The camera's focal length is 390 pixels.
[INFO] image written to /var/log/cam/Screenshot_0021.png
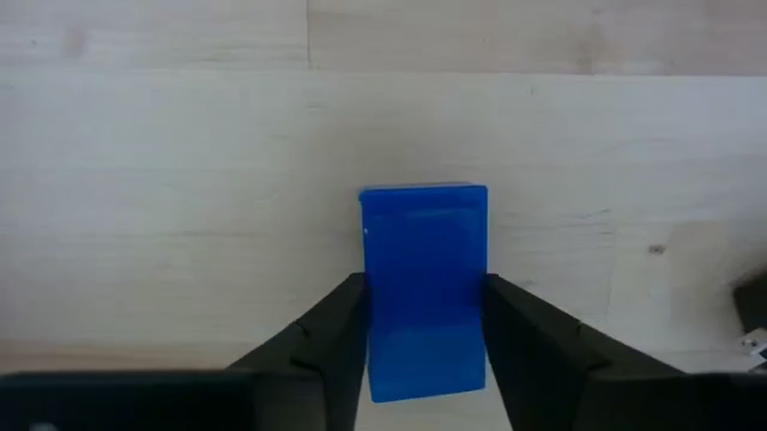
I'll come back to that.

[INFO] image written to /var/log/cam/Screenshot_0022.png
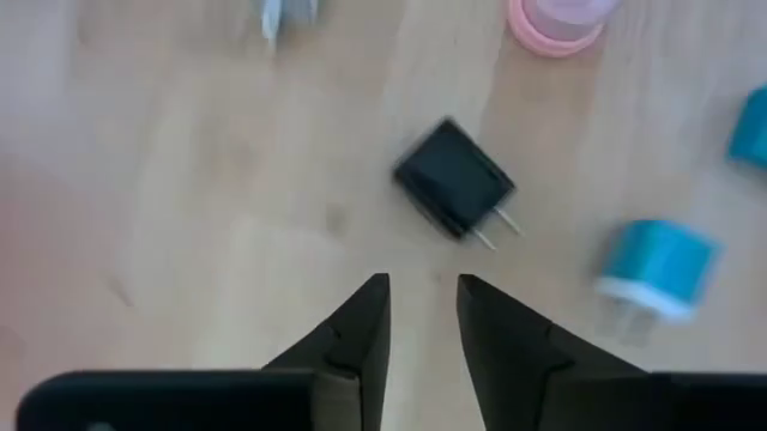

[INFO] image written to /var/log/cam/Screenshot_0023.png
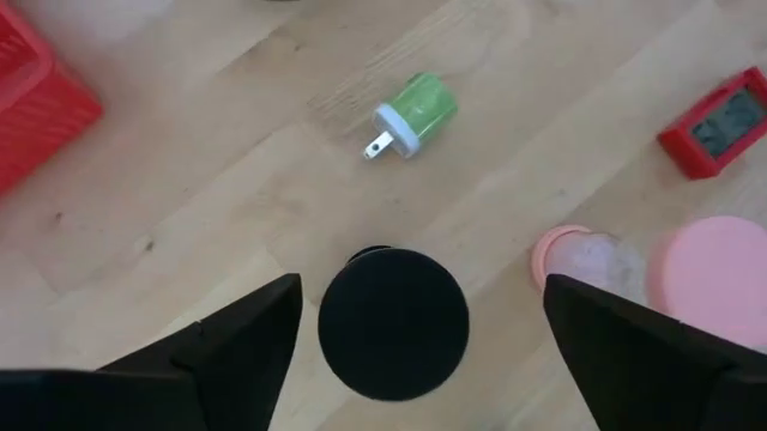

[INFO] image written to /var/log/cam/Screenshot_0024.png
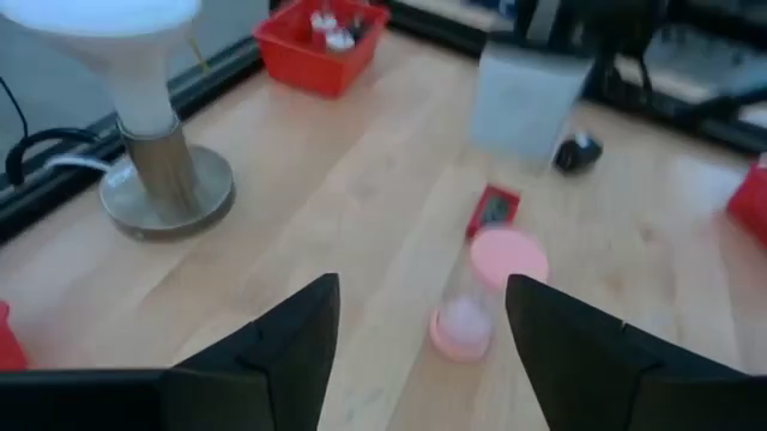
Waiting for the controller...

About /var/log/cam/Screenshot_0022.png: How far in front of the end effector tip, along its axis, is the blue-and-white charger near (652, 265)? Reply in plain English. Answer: Roughly 3.7 centimetres.
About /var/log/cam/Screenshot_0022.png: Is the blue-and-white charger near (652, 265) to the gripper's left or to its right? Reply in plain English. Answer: Should be right.
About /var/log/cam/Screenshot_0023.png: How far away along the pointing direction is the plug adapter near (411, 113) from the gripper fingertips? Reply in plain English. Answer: The plug adapter near (411, 113) is 10.0 centimetres ahead.
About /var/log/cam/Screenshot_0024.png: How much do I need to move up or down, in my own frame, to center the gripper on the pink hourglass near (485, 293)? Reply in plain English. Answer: Go 5.5 centimetres down.
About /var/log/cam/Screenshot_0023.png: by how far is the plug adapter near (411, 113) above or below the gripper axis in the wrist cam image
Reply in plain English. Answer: Go 3.9 centimetres up.
